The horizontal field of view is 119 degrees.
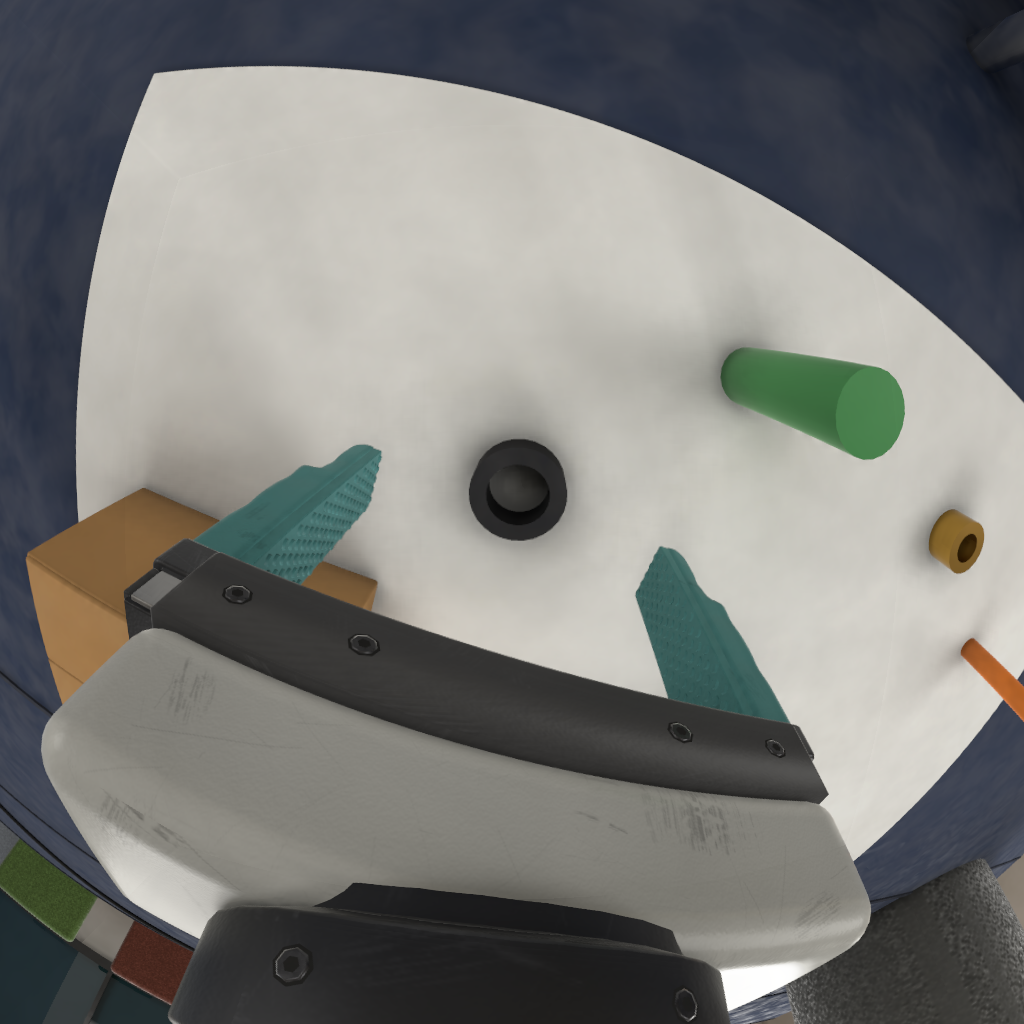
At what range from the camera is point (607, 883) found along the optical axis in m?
0.041

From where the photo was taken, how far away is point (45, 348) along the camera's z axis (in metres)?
0.197

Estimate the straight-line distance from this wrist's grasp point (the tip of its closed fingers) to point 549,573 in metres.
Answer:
0.052

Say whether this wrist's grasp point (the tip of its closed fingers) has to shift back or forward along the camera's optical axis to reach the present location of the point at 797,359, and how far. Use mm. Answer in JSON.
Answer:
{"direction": "back", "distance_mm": 49}

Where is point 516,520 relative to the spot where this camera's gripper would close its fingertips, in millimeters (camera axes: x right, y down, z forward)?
(1, -2, 23)

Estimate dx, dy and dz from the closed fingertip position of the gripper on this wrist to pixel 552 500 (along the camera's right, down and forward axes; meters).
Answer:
(0.015, -0.010, 0.013)

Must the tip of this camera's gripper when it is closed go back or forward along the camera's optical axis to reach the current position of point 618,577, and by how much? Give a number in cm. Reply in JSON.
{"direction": "forward", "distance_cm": 4.2}

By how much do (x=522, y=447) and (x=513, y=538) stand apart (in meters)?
0.039

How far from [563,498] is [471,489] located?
0.123 ft

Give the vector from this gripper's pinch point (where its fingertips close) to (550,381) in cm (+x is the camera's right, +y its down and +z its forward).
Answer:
(1.5, -5.9, 1.2)

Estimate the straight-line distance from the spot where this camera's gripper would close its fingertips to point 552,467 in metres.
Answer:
0.029

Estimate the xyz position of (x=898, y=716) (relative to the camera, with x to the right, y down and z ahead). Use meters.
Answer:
(0.284, 0.150, 0.262)

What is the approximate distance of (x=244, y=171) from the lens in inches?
6.49

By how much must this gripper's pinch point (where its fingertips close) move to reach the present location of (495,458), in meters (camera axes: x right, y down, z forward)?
(-0.007, -0.027, 0.008)

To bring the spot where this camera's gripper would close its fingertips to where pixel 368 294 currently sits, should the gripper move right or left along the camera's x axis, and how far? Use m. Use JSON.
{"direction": "left", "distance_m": 0.061}

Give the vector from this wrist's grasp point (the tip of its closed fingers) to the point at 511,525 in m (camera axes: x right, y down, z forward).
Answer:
(-0.001, 0.000, 0.018)

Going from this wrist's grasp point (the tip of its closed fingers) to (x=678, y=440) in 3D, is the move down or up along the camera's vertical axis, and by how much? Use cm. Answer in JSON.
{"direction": "up", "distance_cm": 3.6}

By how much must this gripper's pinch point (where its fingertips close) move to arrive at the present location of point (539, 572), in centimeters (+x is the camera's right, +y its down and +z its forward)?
(1.2, 2.3, 4.3)

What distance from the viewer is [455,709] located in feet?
0.200

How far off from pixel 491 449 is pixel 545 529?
4.0cm
